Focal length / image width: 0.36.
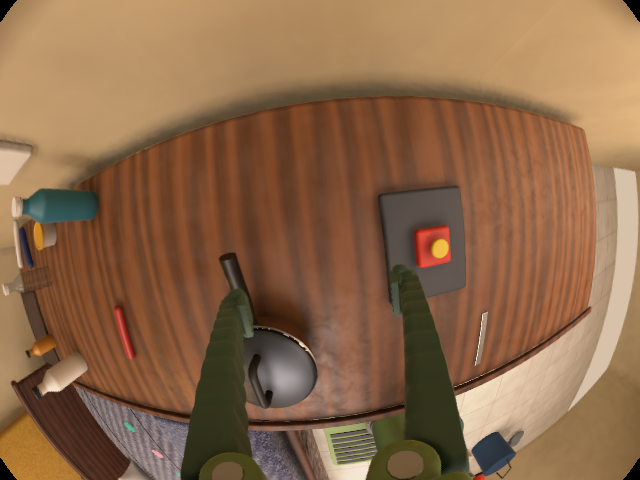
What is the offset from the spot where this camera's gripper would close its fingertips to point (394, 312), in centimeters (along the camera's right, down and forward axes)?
(6.4, 0.6, -3.9)

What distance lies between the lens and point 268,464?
623 mm

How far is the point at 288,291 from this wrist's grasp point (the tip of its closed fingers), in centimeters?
12.9

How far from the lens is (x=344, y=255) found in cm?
34.0

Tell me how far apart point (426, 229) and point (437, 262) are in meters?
0.052

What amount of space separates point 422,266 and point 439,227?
61 mm

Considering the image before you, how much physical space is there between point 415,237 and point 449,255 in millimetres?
62

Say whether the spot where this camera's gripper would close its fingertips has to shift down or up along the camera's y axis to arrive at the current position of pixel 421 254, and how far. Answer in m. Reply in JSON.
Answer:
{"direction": "up", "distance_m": 0.036}

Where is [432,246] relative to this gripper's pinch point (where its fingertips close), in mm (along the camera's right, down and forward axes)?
(152, -48, 63)

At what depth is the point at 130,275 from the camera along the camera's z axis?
0.339m

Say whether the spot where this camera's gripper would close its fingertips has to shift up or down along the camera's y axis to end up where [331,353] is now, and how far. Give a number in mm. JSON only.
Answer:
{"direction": "down", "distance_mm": 133}

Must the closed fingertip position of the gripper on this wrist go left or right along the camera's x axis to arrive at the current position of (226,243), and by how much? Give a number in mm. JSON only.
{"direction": "left", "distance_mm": 142}

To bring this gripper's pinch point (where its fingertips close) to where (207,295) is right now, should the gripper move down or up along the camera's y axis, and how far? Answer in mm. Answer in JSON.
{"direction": "down", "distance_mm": 34}

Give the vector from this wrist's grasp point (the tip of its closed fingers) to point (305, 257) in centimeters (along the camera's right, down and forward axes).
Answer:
(-2.1, -3.1, 11.3)

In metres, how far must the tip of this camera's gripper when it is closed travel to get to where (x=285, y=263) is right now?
0.126

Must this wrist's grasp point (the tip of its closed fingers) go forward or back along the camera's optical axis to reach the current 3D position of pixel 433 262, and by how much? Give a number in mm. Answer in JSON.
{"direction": "forward", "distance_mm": 80}

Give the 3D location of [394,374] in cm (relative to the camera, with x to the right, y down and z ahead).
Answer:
(13.8, 24.8, 36.6)

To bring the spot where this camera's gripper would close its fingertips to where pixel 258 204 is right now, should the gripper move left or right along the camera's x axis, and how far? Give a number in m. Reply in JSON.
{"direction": "left", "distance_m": 0.090}

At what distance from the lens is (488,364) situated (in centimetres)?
37.3

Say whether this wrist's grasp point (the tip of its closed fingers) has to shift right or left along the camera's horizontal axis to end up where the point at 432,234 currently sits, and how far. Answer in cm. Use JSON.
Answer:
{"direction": "right", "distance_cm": 15.9}
